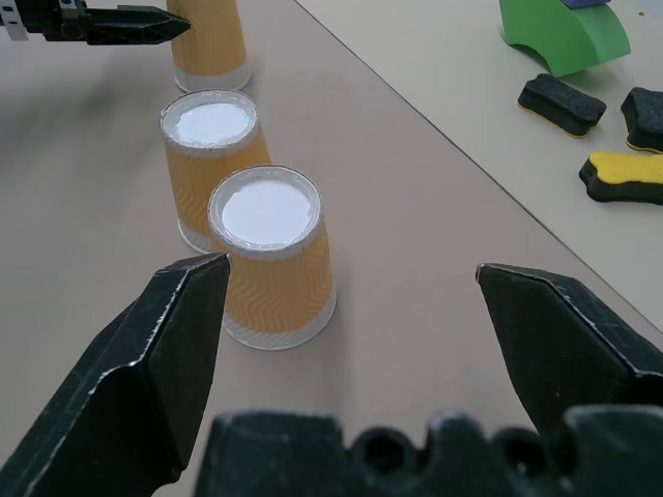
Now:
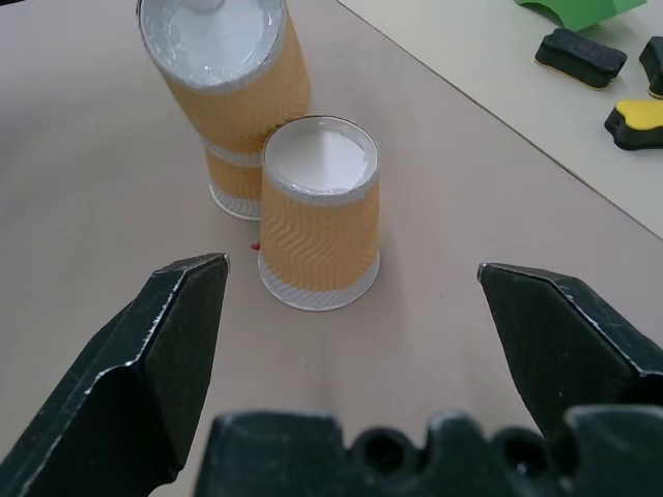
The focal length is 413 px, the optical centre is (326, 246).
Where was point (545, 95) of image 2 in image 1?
[523, 140]
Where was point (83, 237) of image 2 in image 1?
[52, 262]
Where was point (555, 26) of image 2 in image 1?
[541, 70]
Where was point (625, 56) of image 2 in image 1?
[604, 106]
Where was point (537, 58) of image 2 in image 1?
[519, 102]
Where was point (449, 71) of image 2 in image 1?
[430, 111]
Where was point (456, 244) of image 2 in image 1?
[413, 290]
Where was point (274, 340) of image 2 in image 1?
[221, 377]
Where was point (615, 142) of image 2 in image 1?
[588, 193]
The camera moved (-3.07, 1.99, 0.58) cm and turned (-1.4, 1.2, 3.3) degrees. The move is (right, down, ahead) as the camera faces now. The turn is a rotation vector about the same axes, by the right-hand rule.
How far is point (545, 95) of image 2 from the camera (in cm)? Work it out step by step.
Same point in image 1: (523, 140)
Lens distortion: small
With the camera's turn undone = (523, 140) rotated by (1.4, -1.2, -3.3) degrees = (507, 119)
Disparity in x = 507 - 545 = -38 px
Pixels from centre = 507 - 326 = 181 px
Depth = (focal length * move right - pixels from centre * move ahead) / disparity = (413 * (-3.07) - 181 * 0.58) / (-38) = (-1267.91 - 104.98) / (-38) = -1372.89 / (-38) = 36.1 cm
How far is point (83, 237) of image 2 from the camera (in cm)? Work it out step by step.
Same point in image 1: (52, 262)
Lens distortion: small
With the camera's turn undone = (52, 262) rotated by (1.4, -1.2, -3.3) degrees = (41, 268)
Disparity in x = 41 - 83 = -42 px
Pixels from centre = 41 - 326 = -285 px
Depth = (focal length * move right - pixels from centre * move ahead) / disparity = (413 * (-3.07) - (-285) * 0.58) / (-42) = (-1267.91 - (-165.3)) / (-42) = -1102.61 / (-42) = 26.3 cm
